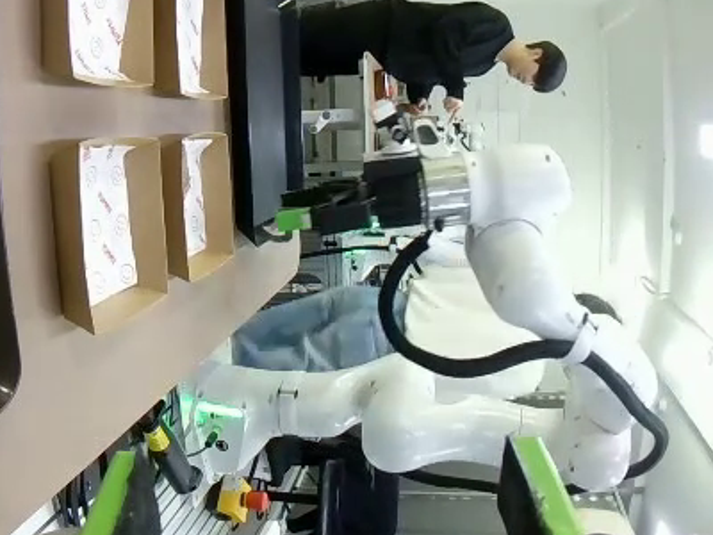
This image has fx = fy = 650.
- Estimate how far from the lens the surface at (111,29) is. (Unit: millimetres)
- Maybe 499 mm.
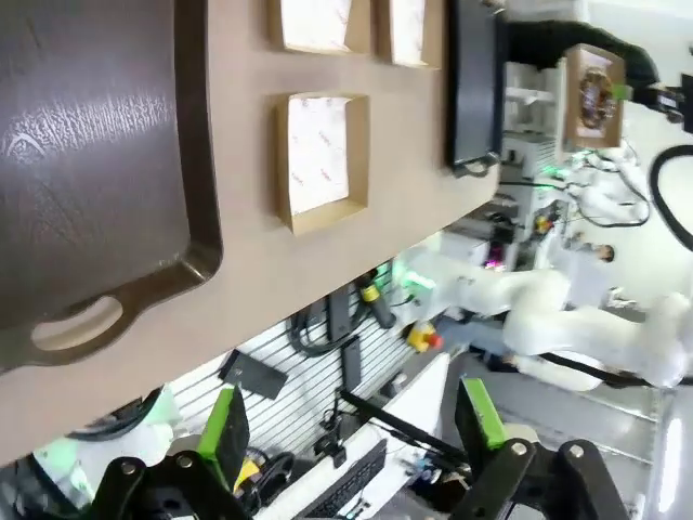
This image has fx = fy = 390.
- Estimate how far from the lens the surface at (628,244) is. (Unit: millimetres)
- Maybe 3220 mm.
